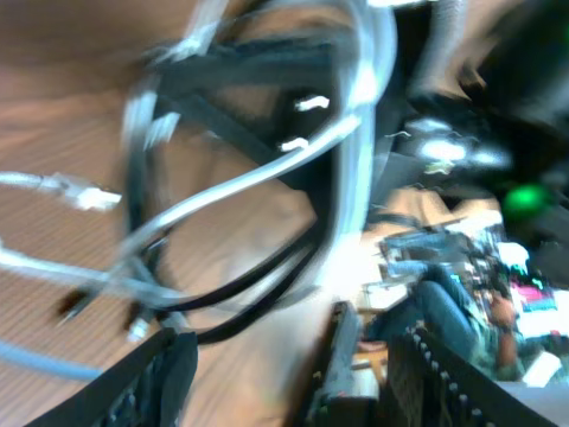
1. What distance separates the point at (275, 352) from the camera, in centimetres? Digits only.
45.8
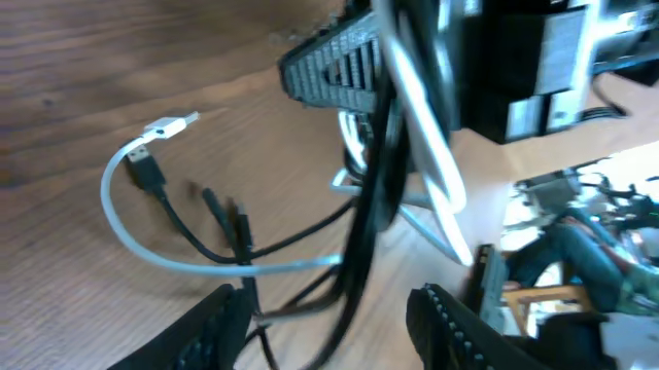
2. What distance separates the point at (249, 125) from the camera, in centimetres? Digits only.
29.8
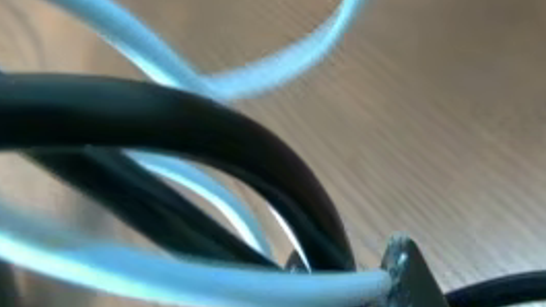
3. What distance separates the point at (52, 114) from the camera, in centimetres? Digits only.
6.4
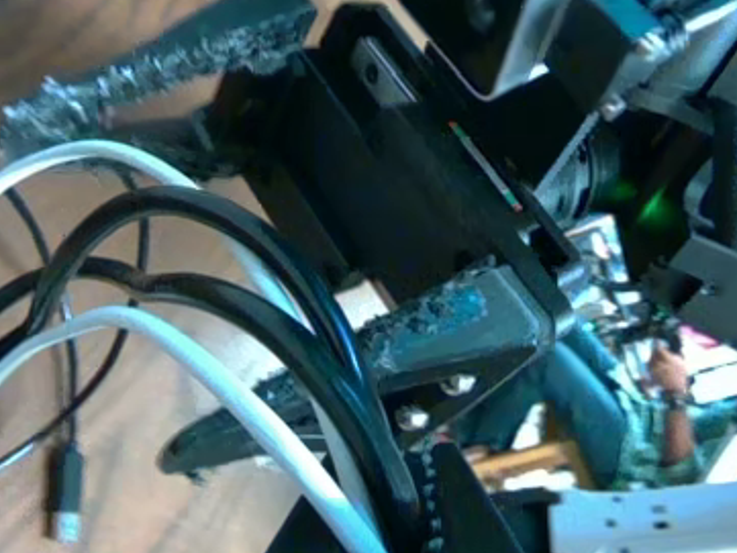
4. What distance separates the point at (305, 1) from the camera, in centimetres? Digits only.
17.2
